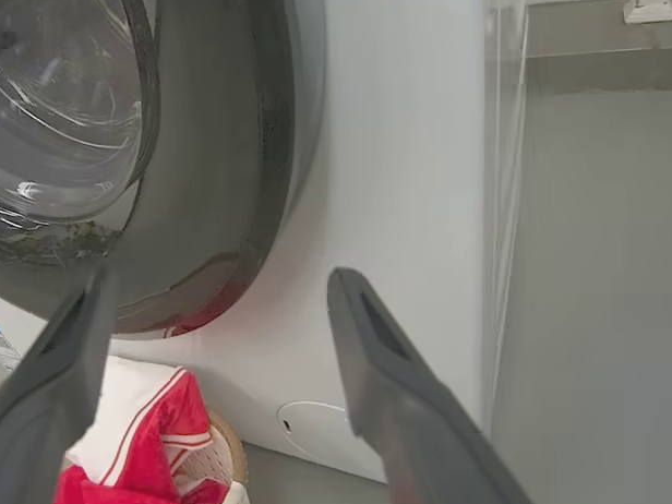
Which object lies further away from the lens, the spot at pixel (465, 50) or the spot at pixel (202, 300)?
Answer: spot at pixel (202, 300)
Which object lies further away from the lens, the spot at pixel (426, 102) or the spot at pixel (225, 286)?
Answer: spot at pixel (225, 286)
Which object lies further away from the lens, the spot at pixel (668, 359) or the spot at pixel (122, 220)?
Answer: spot at pixel (668, 359)
what is distance between the spot at pixel (122, 220) and the spot at pixel (202, 300)
Give it in centimetres. Digits only.
Answer: 7.6
Please tell me the depth of the spot at pixel (279, 403) as seen from the camera. Give it in centimetres. Digits only.
Answer: 44.9
Determine the distance from the spot at pixel (225, 286) to the spot at pixel (465, 50). Give it in centimetres. Digits only.
Answer: 16.9
